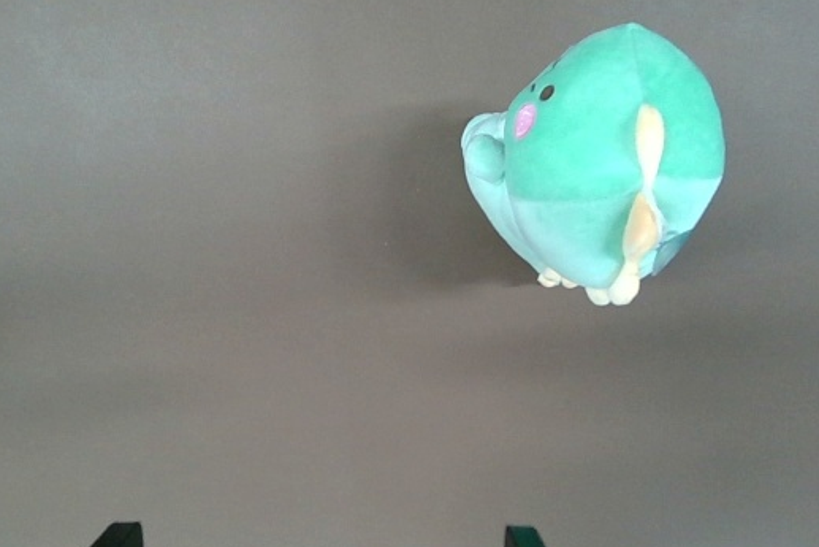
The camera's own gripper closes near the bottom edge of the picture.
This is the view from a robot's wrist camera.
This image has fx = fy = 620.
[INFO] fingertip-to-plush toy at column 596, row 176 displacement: Right: 11.5 cm / up: 11.0 cm / forward: 12.7 cm.
